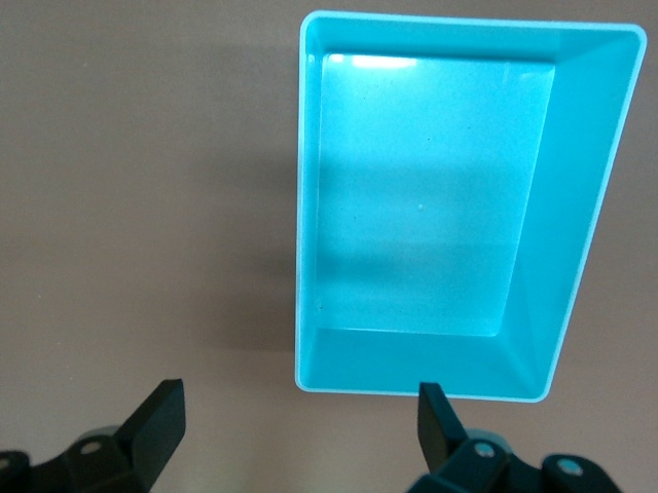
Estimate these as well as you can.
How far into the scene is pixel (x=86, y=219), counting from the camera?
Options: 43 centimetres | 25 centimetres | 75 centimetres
43 centimetres
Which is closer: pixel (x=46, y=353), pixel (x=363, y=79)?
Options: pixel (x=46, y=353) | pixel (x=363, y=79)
pixel (x=363, y=79)
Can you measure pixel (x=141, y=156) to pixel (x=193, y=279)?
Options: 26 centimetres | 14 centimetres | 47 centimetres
14 centimetres
